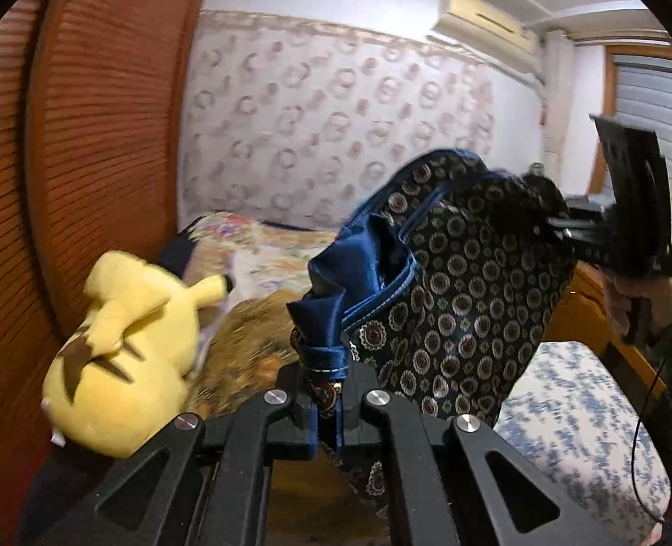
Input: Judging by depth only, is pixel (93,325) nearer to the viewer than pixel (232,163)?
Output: yes
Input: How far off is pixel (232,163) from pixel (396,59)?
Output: 1.31m
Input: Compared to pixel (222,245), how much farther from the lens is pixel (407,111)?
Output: 0.63m
